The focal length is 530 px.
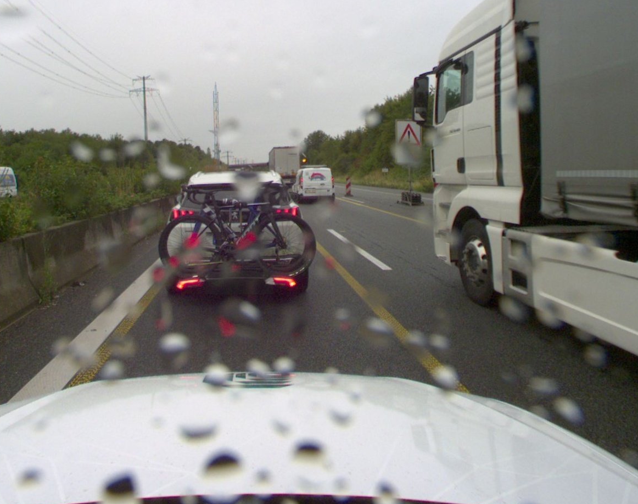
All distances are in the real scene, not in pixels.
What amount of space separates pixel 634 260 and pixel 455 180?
306 cm

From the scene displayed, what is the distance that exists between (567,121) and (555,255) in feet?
3.61

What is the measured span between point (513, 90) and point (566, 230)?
53.0 inches

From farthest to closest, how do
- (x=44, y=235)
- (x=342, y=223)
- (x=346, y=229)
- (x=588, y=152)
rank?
(x=342, y=223) > (x=346, y=229) > (x=44, y=235) > (x=588, y=152)

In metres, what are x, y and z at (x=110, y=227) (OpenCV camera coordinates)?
(-4.08, -0.45, 9.90)

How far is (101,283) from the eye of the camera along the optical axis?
7315 mm

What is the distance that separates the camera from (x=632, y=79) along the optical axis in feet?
12.2

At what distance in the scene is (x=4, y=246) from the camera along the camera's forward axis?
5.50 m

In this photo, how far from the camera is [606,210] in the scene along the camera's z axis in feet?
13.4

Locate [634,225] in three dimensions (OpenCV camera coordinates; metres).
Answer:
(2.02, -0.20, 3.87)

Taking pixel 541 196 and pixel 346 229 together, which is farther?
pixel 346 229

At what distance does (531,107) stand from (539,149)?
0.39 meters

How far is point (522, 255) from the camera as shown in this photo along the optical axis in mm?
5357

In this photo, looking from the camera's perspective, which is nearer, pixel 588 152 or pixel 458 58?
pixel 588 152

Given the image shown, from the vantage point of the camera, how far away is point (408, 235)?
12.9 metres

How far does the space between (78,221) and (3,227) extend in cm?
279

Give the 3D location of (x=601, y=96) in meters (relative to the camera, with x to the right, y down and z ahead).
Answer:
(1.96, -1.11, 4.01)

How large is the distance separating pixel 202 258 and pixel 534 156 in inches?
143

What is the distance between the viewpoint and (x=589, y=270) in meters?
4.42

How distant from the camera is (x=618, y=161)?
3.92 metres

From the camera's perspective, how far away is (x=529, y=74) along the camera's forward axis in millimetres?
5027

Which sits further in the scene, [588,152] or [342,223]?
[342,223]

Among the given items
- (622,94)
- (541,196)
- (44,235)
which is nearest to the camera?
(622,94)
